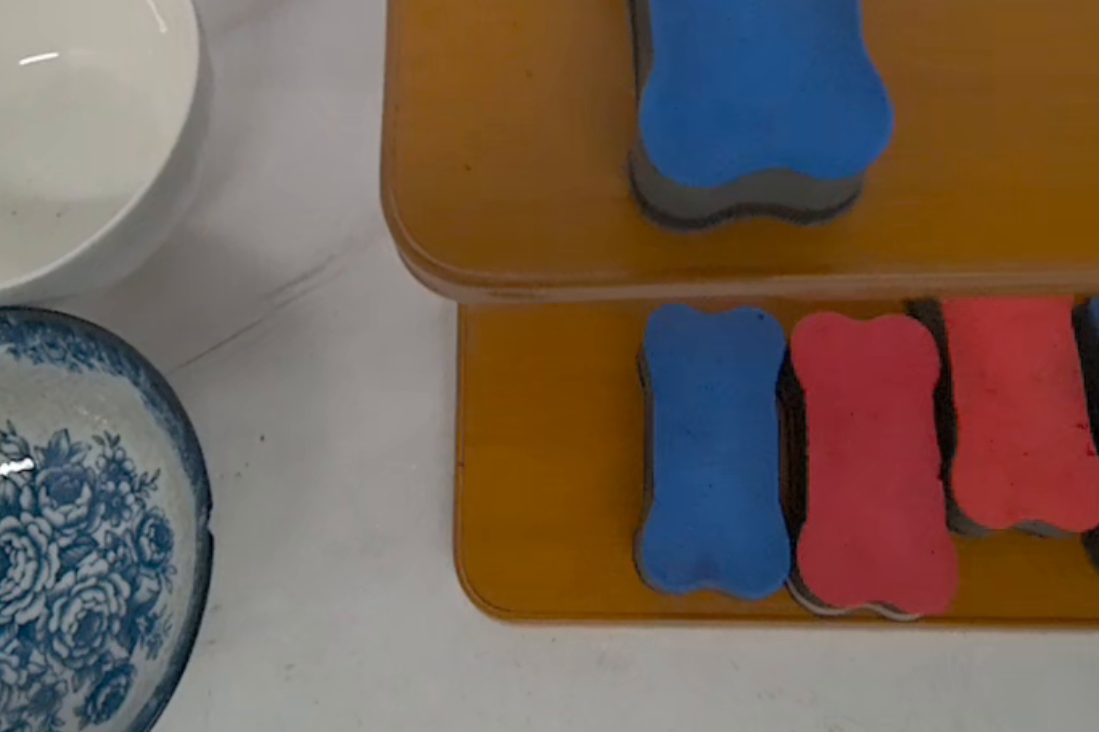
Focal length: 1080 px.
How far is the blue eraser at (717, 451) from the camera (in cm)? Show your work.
Actual span ≈ 3.3 cm
Endpoints: (647, 450), (781, 452)
Span in the image = √((781 - 647)² + (452 - 450)²) = 134 px
Depth = focal length × actual span / span in the image = 1080 × 3.3 / 134 = 26.6 cm
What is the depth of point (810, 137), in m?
0.158
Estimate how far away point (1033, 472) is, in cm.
26.5
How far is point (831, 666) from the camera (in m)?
0.281
